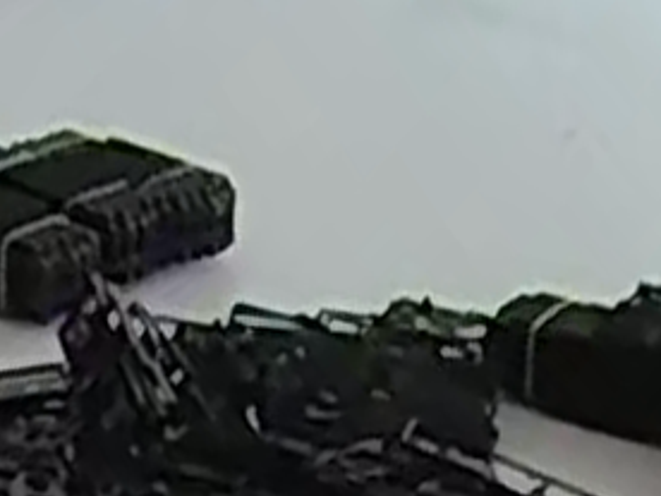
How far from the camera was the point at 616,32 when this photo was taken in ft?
5.787

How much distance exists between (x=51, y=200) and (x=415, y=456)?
0.289 metres

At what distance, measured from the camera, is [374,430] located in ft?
2.464

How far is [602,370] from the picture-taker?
774 mm

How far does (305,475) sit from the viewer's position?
0.683 meters

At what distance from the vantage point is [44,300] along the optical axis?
2.801 ft

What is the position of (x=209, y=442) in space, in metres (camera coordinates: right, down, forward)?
(-0.048, 0.077, 0.710)

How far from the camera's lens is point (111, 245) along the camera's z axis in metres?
0.884

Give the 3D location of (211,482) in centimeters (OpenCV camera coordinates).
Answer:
(-4.5, 9.0, 68.3)

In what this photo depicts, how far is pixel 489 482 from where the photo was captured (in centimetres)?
68.3

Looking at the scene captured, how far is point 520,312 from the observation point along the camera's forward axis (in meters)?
0.804

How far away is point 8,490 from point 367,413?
22.7 centimetres

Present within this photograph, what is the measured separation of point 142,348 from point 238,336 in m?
0.042

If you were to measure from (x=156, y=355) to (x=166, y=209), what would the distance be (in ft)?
0.567

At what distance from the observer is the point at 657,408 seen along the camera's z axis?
2.469ft

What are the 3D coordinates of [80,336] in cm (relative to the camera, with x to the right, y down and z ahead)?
(-11.0, 3.9, 79.8)
